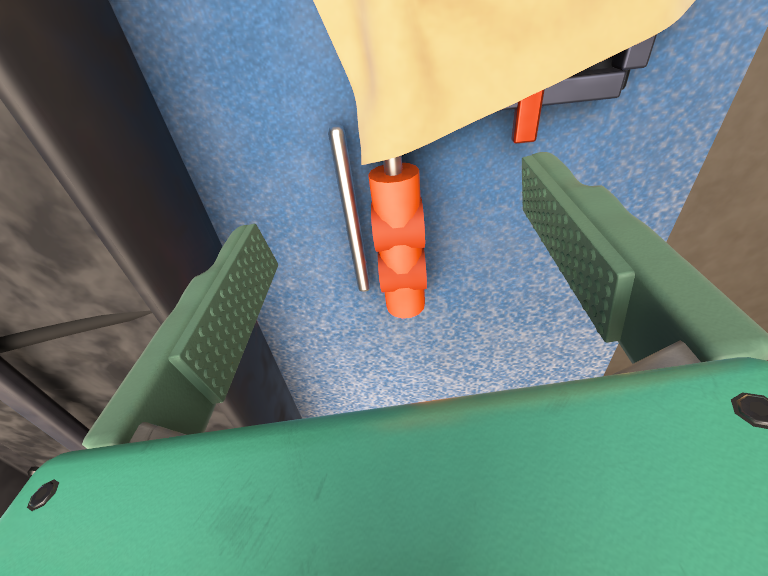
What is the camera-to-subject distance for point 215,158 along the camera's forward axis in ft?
0.823

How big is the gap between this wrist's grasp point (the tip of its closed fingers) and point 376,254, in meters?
0.158

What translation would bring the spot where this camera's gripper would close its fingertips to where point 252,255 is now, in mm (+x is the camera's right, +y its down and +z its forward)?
(-52, 16, -6)

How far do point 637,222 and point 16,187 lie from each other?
0.354m

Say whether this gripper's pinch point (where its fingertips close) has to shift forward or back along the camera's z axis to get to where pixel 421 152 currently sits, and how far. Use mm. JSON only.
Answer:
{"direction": "forward", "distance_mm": 103}

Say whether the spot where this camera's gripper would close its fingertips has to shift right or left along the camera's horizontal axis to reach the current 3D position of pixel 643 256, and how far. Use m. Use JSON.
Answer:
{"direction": "right", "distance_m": 0.053}

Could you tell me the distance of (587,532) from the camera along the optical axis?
3.4cm

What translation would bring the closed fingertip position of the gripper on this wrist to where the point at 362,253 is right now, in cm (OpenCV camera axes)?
(-1.9, 0.1, 14.6)

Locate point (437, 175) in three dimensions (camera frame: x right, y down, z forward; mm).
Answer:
(38, -81, 257)

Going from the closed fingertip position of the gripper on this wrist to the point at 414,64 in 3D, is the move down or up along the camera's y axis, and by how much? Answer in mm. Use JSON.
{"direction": "up", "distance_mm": 89}

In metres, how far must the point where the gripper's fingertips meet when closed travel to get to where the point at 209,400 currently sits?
0.089

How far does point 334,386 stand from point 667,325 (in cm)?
38.8

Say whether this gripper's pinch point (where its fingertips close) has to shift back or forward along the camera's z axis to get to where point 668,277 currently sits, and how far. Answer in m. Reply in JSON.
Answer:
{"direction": "back", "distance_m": 0.074}

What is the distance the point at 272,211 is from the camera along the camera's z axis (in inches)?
10.89

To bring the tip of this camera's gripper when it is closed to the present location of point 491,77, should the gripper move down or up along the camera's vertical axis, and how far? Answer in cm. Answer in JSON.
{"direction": "up", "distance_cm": 8.7}

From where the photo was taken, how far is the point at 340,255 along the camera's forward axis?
0.991 feet

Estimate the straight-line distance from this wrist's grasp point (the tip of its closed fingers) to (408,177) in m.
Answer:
0.096

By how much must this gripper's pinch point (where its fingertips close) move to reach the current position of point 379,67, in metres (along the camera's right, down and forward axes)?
(-0.004, -0.090, 0.048)

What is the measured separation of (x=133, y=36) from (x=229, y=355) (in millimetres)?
213

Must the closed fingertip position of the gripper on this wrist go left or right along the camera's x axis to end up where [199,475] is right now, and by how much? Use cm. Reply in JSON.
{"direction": "left", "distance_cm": 2.7}
